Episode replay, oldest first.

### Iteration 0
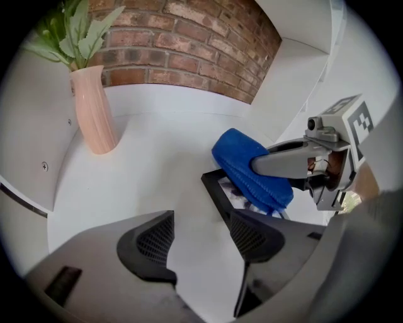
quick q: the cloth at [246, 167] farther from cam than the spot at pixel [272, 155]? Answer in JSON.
{"answer": true}

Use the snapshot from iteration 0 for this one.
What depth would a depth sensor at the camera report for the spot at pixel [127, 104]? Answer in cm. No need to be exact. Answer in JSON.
{"answer_cm": 19}

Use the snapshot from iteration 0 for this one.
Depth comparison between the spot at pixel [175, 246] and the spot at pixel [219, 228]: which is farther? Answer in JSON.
{"answer": "spot at pixel [219, 228]"}


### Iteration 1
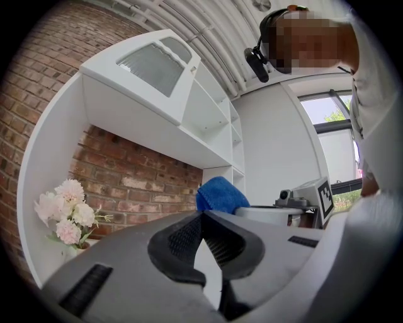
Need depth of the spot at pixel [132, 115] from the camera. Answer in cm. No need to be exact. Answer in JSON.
{"answer_cm": 22}

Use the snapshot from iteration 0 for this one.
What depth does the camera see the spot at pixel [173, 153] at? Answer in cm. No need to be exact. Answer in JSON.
{"answer_cm": 16}

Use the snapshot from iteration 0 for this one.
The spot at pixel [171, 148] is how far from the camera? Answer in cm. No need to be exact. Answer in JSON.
{"answer_cm": 17}

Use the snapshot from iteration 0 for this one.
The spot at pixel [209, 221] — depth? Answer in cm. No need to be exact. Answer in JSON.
{"answer_cm": 11}

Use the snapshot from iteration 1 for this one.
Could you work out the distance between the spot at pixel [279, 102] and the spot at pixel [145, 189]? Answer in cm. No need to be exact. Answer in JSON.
{"answer_cm": 184}

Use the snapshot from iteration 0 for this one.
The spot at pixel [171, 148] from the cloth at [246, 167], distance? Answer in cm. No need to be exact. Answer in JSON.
{"answer_cm": 13}

